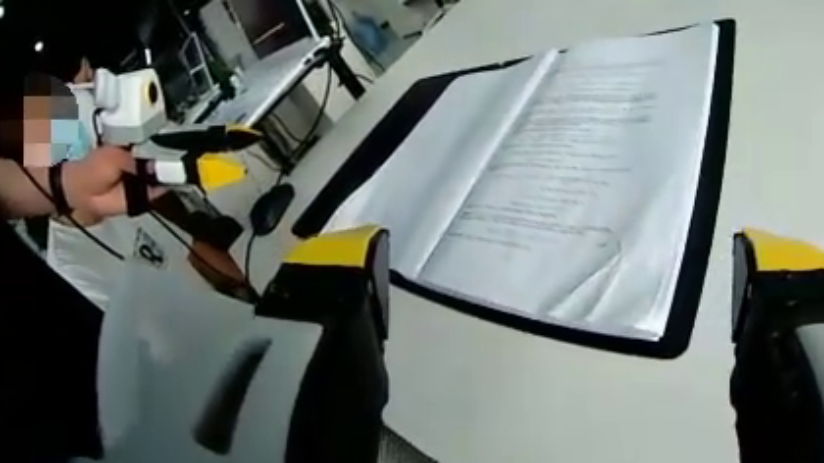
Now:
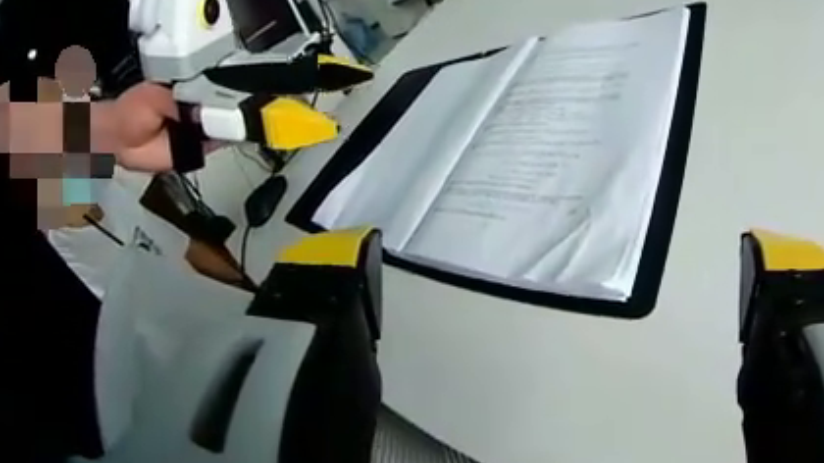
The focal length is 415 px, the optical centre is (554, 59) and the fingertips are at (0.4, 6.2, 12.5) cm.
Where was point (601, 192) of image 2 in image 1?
[632, 225]
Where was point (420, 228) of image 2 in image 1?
[436, 254]
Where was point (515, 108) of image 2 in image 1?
[536, 128]
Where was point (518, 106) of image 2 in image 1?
[540, 126]
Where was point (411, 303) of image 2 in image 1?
[426, 331]
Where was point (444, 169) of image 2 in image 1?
[461, 190]
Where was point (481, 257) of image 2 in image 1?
[504, 289]
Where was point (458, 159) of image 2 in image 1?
[475, 181]
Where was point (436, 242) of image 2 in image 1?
[454, 270]
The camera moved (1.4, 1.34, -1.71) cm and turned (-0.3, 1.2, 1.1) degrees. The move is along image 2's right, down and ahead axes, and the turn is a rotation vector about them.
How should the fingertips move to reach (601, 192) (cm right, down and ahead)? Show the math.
Same point in image 1: (632, 225)
Lens distortion: too large to triangulate
Estimated depth ≈ 25.1 cm
Right of the camera ≈ 3.0 cm
Down from the camera ≈ 8.4 cm
Offset = (right, down, depth) - fingertips = (3.0, 8.4, 25.1) - (0.4, 6.2, 12.5) = (2.6, 2.2, 12.6) cm
Between the fingers? no
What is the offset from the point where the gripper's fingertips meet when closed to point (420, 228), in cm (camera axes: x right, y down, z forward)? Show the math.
Same point in image 1: (436, 254)
Lens distortion: too large to triangulate
Estimated depth ≈ 29.8 cm
Right of the camera ≈ -10.6 cm
Down from the camera ≈ 13.4 cm
Offset = (right, down, depth) - fingertips = (-10.6, 13.4, 29.8) - (0.4, 6.2, 12.5) = (-11.0, 7.2, 17.3) cm
Between the fingers? no
